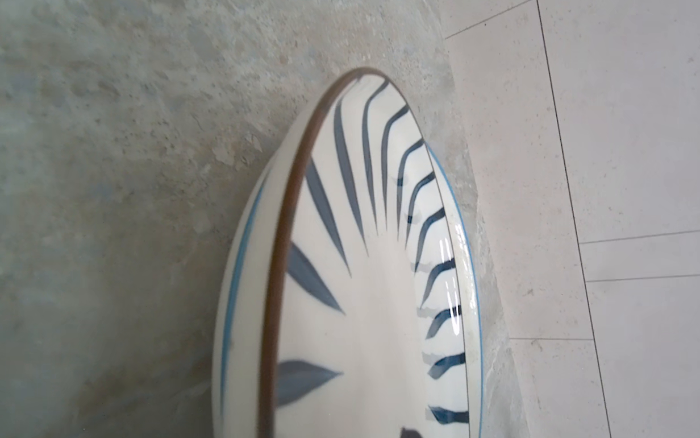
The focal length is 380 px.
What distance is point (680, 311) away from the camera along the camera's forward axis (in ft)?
1.16

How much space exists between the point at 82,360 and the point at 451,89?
32.6cm

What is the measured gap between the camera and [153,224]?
0.11 m

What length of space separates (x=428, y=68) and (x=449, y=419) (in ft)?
0.76

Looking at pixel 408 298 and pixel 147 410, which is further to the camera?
pixel 408 298

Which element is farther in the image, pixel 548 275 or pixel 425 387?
pixel 548 275

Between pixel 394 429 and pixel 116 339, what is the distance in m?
0.12

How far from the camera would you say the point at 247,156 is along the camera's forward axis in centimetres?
13.8

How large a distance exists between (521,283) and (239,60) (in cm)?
37.4

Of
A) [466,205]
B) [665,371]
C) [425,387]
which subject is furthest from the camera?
[665,371]

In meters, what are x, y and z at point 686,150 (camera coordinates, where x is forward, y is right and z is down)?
(0.321, 0.270, -0.051)

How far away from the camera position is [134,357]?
0.10 meters

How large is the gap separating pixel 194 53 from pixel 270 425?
11.0 cm

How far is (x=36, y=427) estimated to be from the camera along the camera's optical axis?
7.9 centimetres

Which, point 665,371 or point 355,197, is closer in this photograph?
point 355,197

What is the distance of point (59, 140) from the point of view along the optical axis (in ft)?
0.30

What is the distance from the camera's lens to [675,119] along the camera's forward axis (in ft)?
1.05

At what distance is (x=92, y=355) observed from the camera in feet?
0.29

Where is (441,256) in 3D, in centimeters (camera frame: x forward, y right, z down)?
(22.3, 5.2, 2.1)

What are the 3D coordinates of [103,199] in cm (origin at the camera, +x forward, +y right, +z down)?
(9.7, -6.5, -0.5)

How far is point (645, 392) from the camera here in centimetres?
38.5

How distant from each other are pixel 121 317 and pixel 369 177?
3.97 inches

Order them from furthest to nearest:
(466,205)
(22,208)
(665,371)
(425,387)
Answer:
(665,371)
(466,205)
(425,387)
(22,208)
